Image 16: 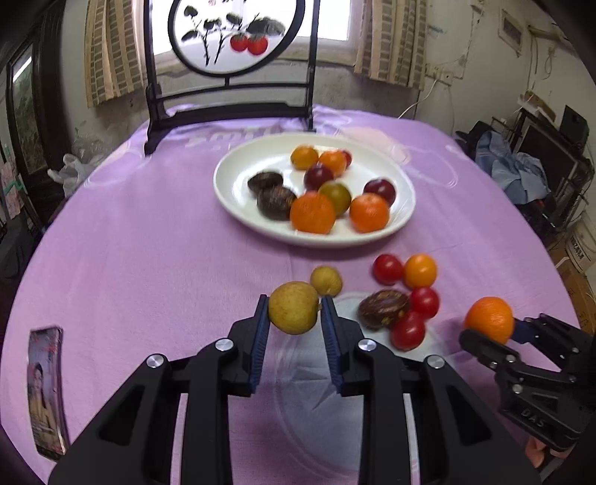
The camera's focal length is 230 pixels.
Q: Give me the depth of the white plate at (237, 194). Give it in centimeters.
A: 27.2 cm
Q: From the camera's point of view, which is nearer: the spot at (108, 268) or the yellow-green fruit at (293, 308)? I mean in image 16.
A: the yellow-green fruit at (293, 308)
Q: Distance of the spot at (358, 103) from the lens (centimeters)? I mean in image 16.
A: 95.0 cm
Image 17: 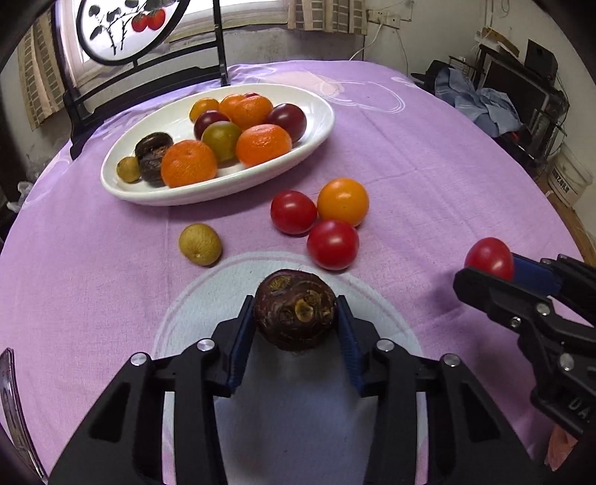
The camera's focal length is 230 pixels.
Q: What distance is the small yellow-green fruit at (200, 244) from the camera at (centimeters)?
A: 12.7 cm
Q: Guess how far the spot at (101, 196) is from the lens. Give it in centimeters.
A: 18.6 cm
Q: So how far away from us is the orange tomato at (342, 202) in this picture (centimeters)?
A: 13.6 cm
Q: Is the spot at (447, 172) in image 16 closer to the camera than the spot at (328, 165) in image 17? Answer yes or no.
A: no
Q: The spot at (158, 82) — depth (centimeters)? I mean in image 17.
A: 30.3 cm
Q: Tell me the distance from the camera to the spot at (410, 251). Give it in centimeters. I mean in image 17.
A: 14.7 cm
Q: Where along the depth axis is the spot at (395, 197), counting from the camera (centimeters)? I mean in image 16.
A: 27.5 cm
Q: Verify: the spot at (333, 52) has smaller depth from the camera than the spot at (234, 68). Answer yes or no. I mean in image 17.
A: no
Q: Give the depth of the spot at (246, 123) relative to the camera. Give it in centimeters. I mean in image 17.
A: 19.9 cm
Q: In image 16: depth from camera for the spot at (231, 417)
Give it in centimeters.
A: 12.4 cm
